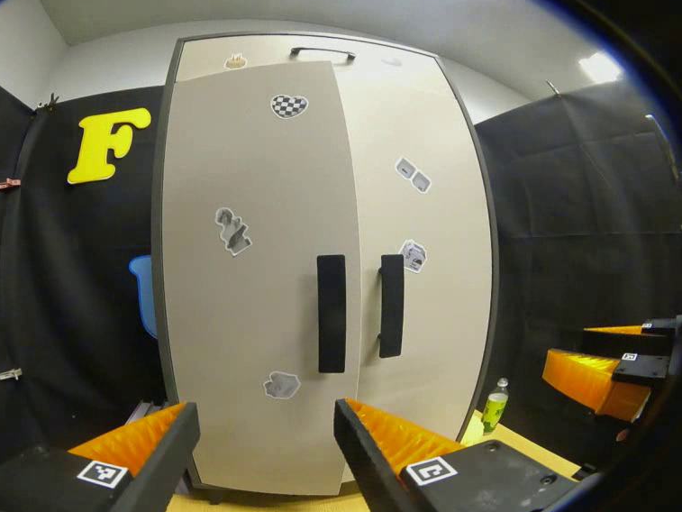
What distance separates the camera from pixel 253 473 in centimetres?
32.6

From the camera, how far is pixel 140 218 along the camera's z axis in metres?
0.720

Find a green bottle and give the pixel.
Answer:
[492,406]

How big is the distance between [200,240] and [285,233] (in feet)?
0.363

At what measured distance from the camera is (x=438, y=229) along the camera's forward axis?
0.437 meters

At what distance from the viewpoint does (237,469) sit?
1.063 ft

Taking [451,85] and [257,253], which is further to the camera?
[451,85]

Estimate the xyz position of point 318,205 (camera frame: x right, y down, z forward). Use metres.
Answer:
(-0.026, -0.071, 0.348)

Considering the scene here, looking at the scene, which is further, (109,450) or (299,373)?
(299,373)

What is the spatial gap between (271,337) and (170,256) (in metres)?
0.181

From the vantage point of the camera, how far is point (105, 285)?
0.657m

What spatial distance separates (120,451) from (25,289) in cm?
99.4

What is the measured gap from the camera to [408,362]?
414 millimetres

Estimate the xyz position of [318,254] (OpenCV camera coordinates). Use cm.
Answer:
(-2.7, -0.2, 34.6)

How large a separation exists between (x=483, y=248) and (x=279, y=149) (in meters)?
0.370

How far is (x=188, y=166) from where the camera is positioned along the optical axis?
1.102ft

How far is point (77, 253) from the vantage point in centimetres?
61.3
